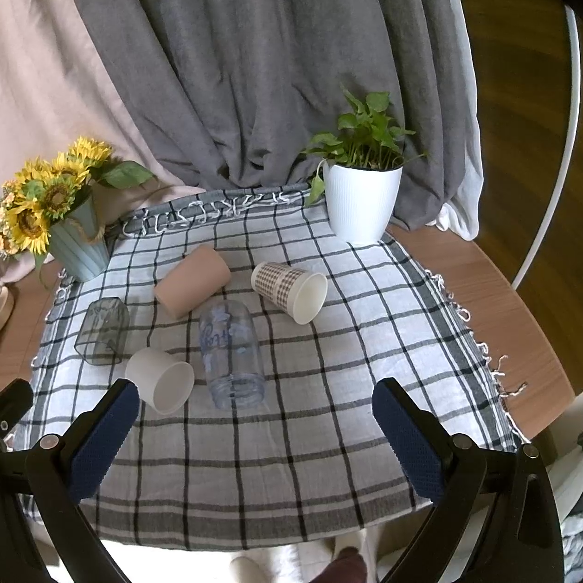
[request] Using column numbers that increase to the right, is the column of the white potted plant the smaller number compared with the sunflower vase?
[reply] No.
[request] To crop away whatever lies beyond the pink cup at (x=191, y=282), on the side opposite the white potted plant, which edge of the image would you trim, left or right?
[reply] Left.
[request] If columns are counted from the image's right edge, is the checked paper cup at (x=288, y=288)'s column number minus the white cup at (x=160, y=380)'s negative or positive?
[reply] Negative.
[request] If the picture loses rows of pixels from its bottom, does the checked paper cup at (x=288, y=288) outlast the white potted plant?
[reply] No.
[request] Is it wrong to say that the pink cup at (x=191, y=282) sits left of the sunflower vase from the camera's point of view?
[reply] Yes.
[request] For which would a laser rangefinder at the camera measure a shorter light flight time: the sunflower vase or the white cup at (x=160, y=380)?
[reply] The white cup.
